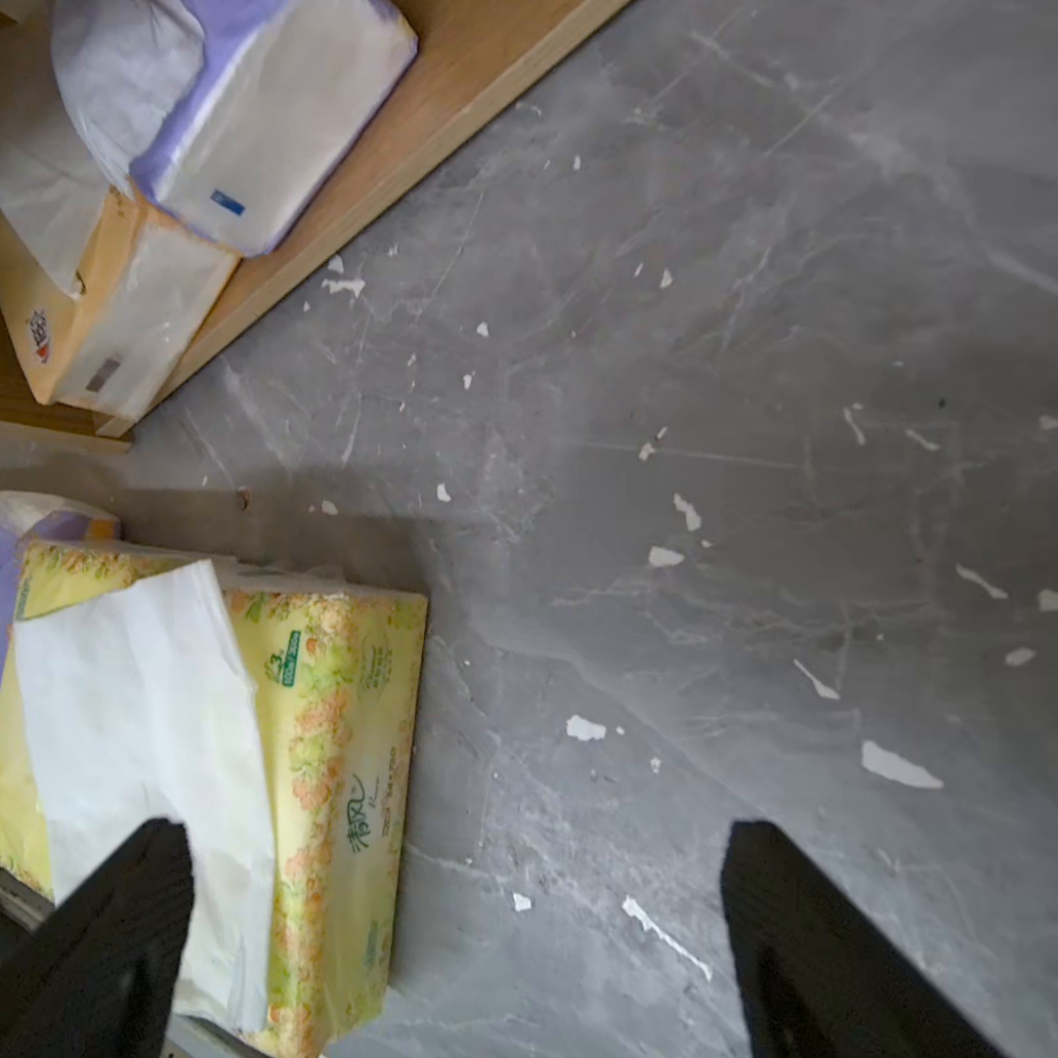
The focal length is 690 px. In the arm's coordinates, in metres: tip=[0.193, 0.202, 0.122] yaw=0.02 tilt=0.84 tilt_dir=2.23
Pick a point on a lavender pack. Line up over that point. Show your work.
Lavender pack: at (226, 60)
Going straight down, the gripper lands at: (685, 727)
Offset right in the picture ≈ -0.109 m
Offset up in the picture ≈ 0.186 m
Picture right, in the arm's axes = (cos(yaw), sin(yaw)) = (cos(0.02), sin(0.02)) = (1.000, 0.020)
Picture up, in the arm's axes = (-sin(yaw), cos(yaw)) = (-0.020, 1.000)
Move = offset right × picture right + offset up × picture up = -0.109 × (1.000, 0.020) + 0.186 × (-0.020, 1.000) = (-0.113, 0.184) m
Target = tip + move = (0.193, 0.202) + (-0.113, 0.184) = (0.080, 0.386) m
Distance to move = √((-0.113)² + 0.184²) = 0.216 m
Lined up before the move (within 0.02 m)? 0.216 ≥ 0.02, so no
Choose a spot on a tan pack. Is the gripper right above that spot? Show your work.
Tan pack: at (113, 314)
Going straight down, the gripper lands at: (685, 727)
Offset right in the picture ≈ -0.194 m
Offset up in the picture ≈ 0.132 m
Picture right, in the arm's axes = (cos(yaw), sin(yaw)) = (cos(0.02), sin(0.02)) = (1.000, 0.020)
Picture up, in the arm's axes = (-sin(yaw), cos(yaw)) = (-0.020, 1.000)
Move = offset right × picture right + offset up × picture up = -0.194 × (1.000, 0.020) + 0.132 × (-0.020, 1.000) = (-0.197, 0.128) m
Target = tip + move = (0.193, 0.202) + (-0.197, 0.128) = (-0.004, 0.330) m
Distance to move = √((-0.197)² + 0.128²) = 0.235 m
Lined up (within 0.02 m)? 0.235 ≥ 0.02, so no
